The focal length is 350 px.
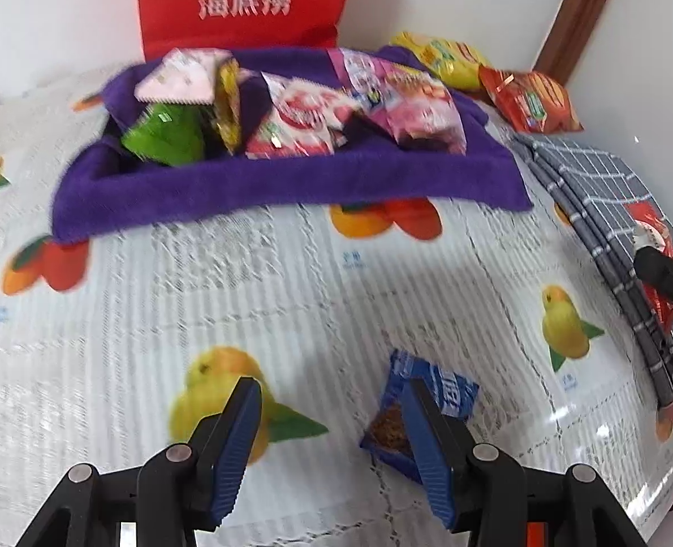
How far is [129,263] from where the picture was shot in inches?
7.40

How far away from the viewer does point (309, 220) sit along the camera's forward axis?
226mm

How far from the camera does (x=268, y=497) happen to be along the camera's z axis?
133 millimetres

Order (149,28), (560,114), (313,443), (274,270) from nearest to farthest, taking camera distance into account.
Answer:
(313,443) < (274,270) < (149,28) < (560,114)

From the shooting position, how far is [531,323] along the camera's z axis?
219 millimetres

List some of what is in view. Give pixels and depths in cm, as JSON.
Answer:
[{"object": "small blue packet", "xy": [448, 392], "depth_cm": 16.3}]

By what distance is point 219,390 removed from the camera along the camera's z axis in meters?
0.16

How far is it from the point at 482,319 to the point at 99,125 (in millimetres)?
377

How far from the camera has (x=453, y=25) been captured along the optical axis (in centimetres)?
45.6

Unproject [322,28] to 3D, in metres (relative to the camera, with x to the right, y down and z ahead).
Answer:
(-0.015, -0.281, 0.325)

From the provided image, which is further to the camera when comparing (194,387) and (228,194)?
(228,194)

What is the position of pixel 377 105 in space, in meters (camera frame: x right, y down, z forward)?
(0.035, -0.144, 0.271)

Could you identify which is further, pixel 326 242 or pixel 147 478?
pixel 326 242

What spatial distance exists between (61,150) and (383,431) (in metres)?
0.35

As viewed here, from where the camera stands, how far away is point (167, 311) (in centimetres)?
17.7

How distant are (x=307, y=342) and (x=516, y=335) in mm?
141

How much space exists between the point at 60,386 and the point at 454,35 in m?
0.68

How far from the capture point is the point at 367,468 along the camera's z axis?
14.9 cm
